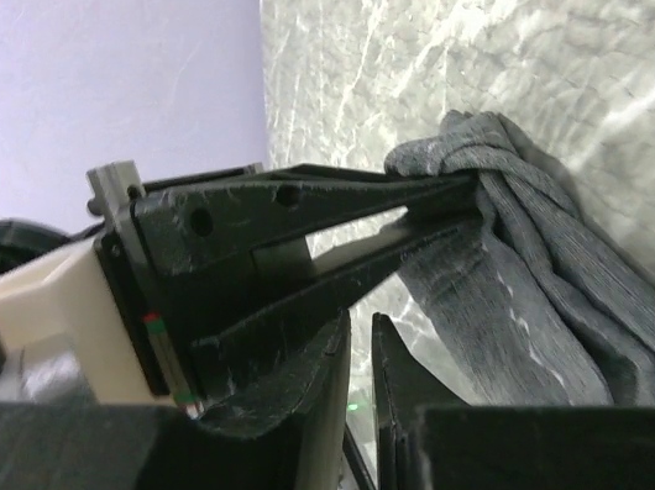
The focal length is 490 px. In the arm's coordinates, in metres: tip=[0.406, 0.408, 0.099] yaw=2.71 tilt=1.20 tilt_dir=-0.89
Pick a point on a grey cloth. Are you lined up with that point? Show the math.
Grey cloth: pixel (549, 321)
Spot straight below the gripper: (523, 285)
Gap right in the picture ~ 0.017 m
Gap up in the picture ~ -0.004 m
Picture right, in the arm's axes = (cos(yaw), sin(yaw)) = (cos(2.71), sin(2.71)) = (-0.908, 0.418)
Picture up, in the arm's axes = (-sin(yaw), cos(yaw)) = (-0.418, -0.908)
Move = gap right * picture right + gap up * picture up = 0.017 * (-0.908, 0.418) + (-0.004) * (-0.418, -0.908) = (-0.014, 0.011) m
New position = tip + move = (0.406, 0.408) + (-0.014, 0.011) = (0.392, 0.419) m
Length of the move = sqrt((-0.014)**2 + 0.011**2) = 0.018 m
Lined up (within 0.02 m)? 0.018 < 0.02, so yes
